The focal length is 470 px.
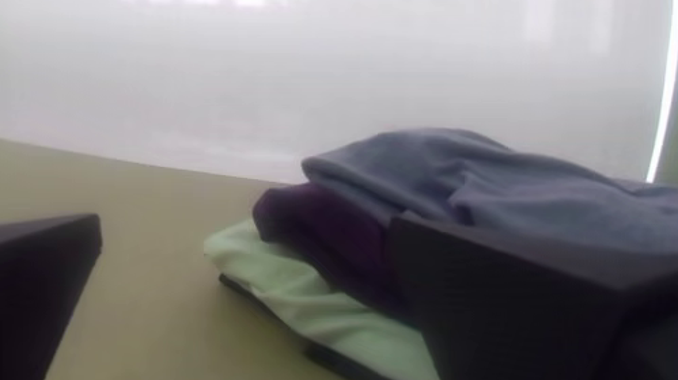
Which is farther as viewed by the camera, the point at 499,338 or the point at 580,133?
the point at 580,133

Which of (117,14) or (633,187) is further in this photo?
(117,14)

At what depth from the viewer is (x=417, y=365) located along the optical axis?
24.7 centimetres

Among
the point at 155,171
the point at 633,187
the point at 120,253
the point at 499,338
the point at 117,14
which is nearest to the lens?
the point at 499,338

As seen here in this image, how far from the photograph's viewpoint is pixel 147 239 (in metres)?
0.39

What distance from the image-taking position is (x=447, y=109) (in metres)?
0.66

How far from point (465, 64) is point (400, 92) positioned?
105 millimetres

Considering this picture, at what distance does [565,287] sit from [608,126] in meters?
0.74

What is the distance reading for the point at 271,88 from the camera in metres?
0.65

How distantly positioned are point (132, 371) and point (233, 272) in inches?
3.87

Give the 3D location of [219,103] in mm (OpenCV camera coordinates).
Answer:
(-173, -125, 656)

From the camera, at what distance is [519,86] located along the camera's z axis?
649mm

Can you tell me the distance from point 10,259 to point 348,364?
23.7cm

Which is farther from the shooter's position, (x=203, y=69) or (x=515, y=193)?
(x=203, y=69)

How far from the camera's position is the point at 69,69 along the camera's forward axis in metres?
0.64

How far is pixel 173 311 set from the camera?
0.30 meters

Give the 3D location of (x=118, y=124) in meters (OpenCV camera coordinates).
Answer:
(-0.342, -0.097, 0.667)

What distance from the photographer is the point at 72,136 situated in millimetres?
675

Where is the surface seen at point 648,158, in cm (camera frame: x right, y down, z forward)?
(55.2, -2.7, 69.1)

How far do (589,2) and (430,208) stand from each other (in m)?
0.54

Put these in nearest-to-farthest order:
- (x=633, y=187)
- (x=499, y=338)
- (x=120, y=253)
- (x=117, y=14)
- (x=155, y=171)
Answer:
(x=499, y=338) < (x=633, y=187) < (x=120, y=253) < (x=155, y=171) < (x=117, y=14)

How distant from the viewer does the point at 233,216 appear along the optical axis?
458 mm

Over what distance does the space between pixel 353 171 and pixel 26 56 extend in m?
0.65
